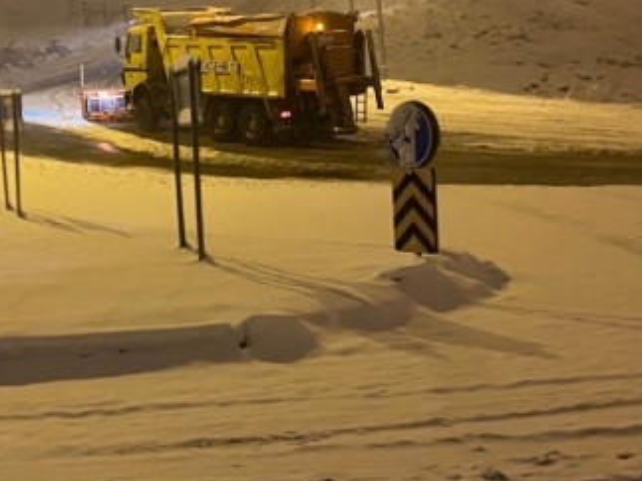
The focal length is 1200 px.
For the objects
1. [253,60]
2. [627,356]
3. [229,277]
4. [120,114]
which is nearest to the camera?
[627,356]

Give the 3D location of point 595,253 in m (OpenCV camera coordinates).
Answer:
(2.83, 0.13, 12.61)

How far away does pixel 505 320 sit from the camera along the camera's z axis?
9.78 m

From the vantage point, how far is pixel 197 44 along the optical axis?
1091 inches

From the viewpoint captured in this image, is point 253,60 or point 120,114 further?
point 120,114

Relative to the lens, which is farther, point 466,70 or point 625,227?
point 466,70

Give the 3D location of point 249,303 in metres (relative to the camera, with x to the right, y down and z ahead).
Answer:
(-0.57, 0.49, 9.52)

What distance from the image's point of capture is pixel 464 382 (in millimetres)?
8003

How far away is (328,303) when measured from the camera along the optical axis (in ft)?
31.7

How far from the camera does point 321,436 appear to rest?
696 centimetres

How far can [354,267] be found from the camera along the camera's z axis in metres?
11.0

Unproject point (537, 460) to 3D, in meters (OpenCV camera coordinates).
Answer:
(1.13, 1.15, 6.45)

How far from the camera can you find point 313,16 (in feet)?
83.7

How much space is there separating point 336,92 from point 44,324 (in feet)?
56.1

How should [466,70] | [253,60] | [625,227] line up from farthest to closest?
[466,70] → [253,60] → [625,227]

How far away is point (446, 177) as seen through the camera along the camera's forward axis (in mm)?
19502

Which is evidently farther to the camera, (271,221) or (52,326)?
(271,221)

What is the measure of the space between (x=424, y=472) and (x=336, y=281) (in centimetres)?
422

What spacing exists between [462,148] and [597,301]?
1364 cm

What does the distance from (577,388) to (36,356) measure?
3.78 meters

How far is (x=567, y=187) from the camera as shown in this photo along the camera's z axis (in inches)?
700

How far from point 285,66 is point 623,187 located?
972cm

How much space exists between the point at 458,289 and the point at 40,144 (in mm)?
18746
